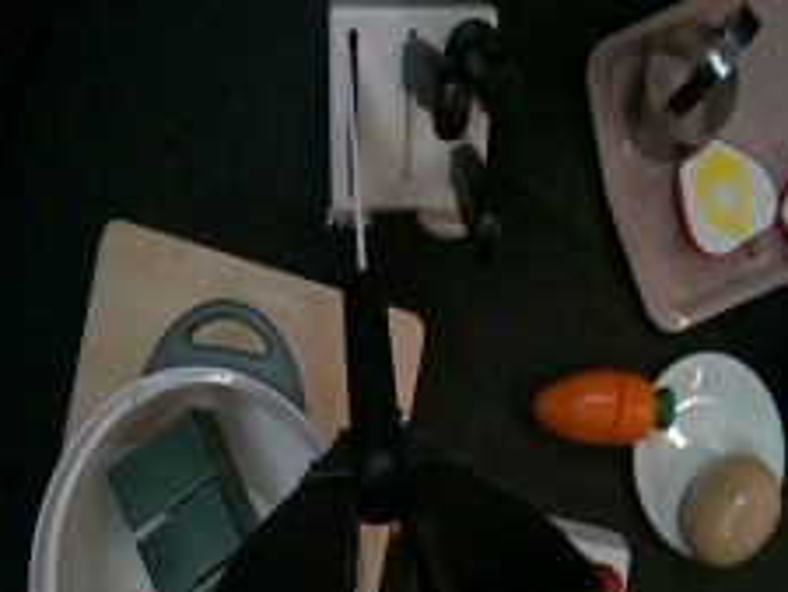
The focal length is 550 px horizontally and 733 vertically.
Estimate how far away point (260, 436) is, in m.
0.236
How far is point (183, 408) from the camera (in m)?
0.208
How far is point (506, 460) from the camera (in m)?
0.346
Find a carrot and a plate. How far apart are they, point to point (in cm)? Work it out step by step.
Carrot: pixel (590, 408), depth ≈ 31.7 cm
Plate: pixel (723, 408), depth ≈ 34.1 cm
Offset in the image plane ≈ 9.4 cm
Depth offset = 34.1 - 31.7 = 2.4 cm
Straight-line distance = sqrt(offset in the image plane^2 + depth offset^2) = sqrt(9.4^2 + 2.4^2) = 9.7 cm
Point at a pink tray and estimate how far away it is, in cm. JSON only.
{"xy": [681, 288], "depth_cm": 34.3}
